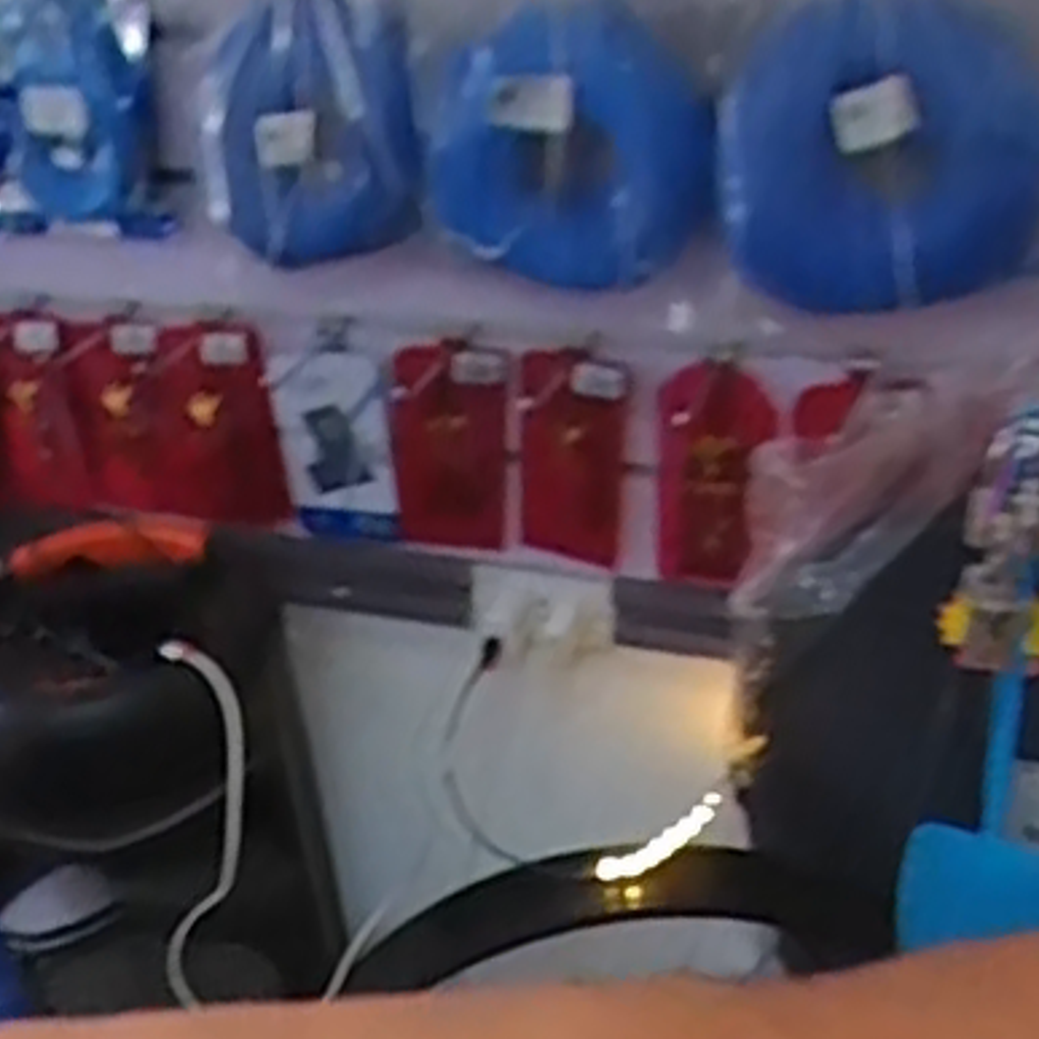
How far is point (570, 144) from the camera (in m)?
0.858
